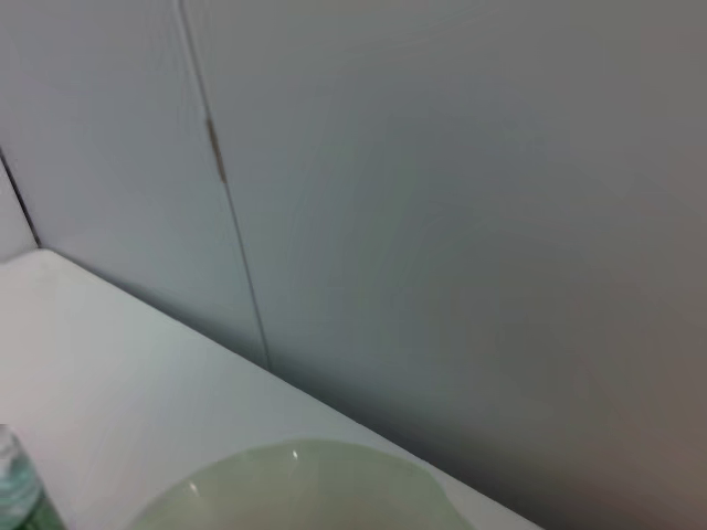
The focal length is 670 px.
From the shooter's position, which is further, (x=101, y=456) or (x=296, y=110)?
(x=101, y=456)

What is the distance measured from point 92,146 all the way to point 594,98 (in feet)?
1.538

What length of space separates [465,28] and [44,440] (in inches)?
17.46

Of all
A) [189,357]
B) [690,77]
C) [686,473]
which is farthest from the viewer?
[189,357]

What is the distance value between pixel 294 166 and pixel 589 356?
216mm

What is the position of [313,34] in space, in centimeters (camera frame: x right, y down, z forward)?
(-2.6, -12.9, 37.3)

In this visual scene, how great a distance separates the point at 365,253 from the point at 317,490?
150 millimetres

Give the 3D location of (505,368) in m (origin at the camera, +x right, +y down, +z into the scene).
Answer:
(0.087, 0.061, 0.403)

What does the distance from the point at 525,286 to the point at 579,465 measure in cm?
12.3

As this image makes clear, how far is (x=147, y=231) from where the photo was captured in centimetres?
61.9

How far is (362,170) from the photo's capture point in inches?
15.72

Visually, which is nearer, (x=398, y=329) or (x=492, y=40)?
(x=492, y=40)

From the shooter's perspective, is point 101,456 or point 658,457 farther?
point 101,456

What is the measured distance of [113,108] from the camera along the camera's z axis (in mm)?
552

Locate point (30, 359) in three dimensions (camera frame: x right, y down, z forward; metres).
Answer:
(-0.304, 0.086, 0.623)

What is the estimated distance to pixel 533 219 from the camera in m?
0.337

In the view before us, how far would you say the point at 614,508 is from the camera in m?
0.402

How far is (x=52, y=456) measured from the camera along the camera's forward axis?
0.514 m

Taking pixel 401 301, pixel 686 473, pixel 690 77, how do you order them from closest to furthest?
1. pixel 690 77
2. pixel 686 473
3. pixel 401 301

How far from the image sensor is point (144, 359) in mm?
602

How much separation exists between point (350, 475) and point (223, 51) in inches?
10.88

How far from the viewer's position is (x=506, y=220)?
34.8cm

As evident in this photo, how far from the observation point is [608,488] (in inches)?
15.62
